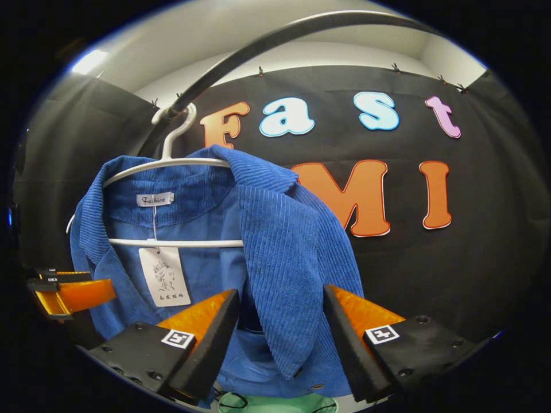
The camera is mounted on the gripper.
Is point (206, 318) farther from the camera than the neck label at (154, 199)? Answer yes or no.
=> No.
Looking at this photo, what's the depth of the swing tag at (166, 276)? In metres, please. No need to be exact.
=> It's about 0.20 m away.
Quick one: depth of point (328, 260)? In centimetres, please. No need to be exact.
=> It's about 16 cm away.
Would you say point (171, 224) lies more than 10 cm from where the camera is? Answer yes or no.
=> Yes.
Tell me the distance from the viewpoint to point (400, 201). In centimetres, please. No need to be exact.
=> It's roughly 57 cm from the lens.
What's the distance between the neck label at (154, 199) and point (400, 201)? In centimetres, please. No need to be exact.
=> That's roughly 73 cm.
